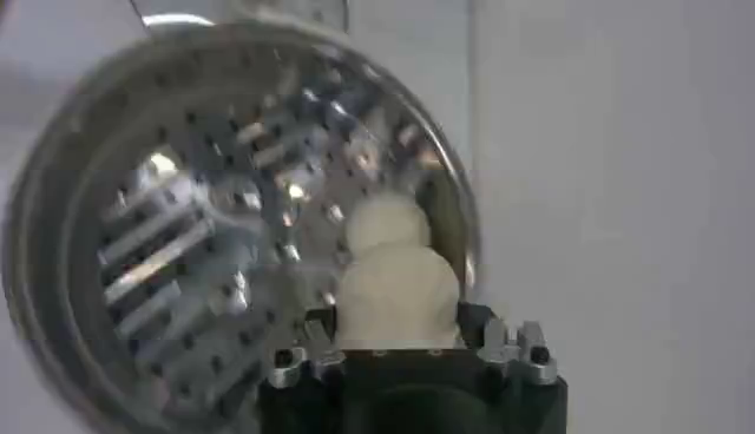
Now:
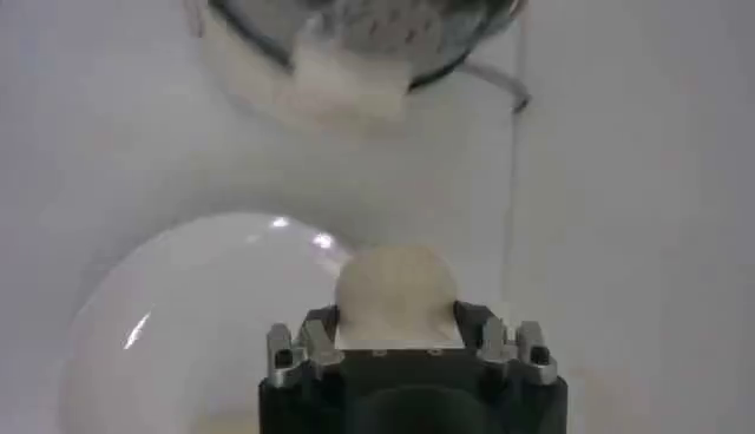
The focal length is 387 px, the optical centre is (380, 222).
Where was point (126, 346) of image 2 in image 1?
out of view
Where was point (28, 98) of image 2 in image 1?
out of view
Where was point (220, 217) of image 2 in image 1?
out of view
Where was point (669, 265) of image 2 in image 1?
out of view
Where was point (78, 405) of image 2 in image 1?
out of view
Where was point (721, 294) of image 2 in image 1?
out of view
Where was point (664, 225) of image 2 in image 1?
out of view
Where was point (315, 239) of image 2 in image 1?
out of view
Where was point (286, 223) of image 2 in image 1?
out of view
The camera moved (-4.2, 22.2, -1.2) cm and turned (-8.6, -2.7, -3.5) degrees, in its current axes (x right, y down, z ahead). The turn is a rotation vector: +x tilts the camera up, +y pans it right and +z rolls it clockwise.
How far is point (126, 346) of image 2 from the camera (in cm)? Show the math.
Same point in image 1: out of view, so can't triangulate
Depth ≈ 35.5 cm
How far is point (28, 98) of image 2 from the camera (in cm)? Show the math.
Same point in image 1: out of view, so can't triangulate
Depth ≈ 35.1 cm
